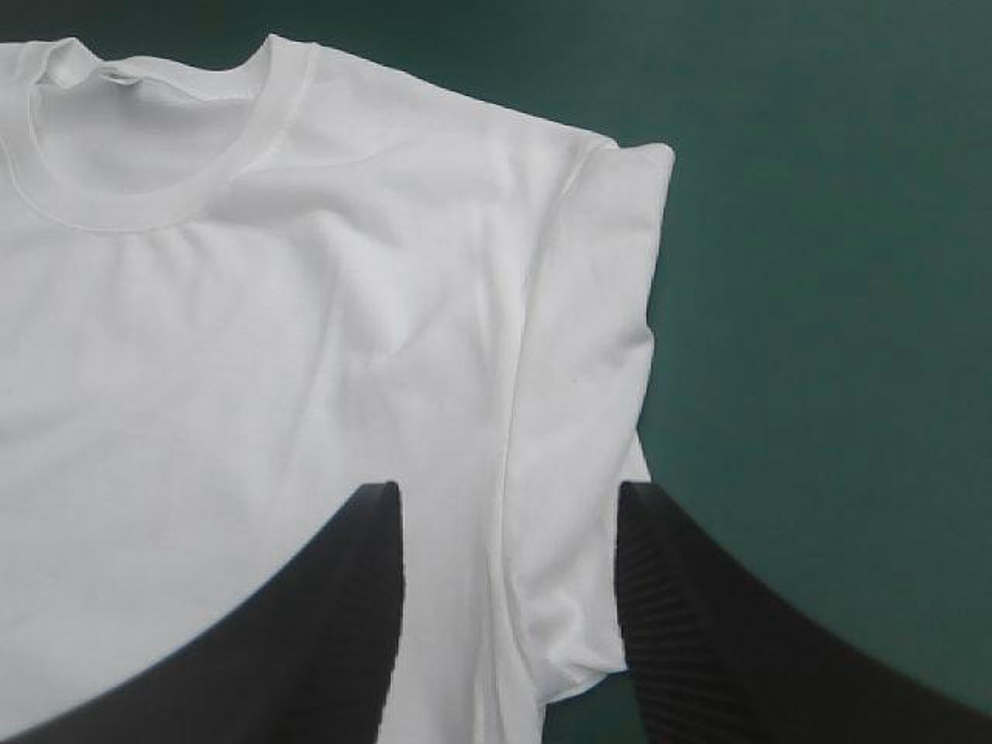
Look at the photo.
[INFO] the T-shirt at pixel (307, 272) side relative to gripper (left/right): left
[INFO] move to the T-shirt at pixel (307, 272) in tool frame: 8.9 cm to the left / 2.5 cm down / 24.0 cm forward
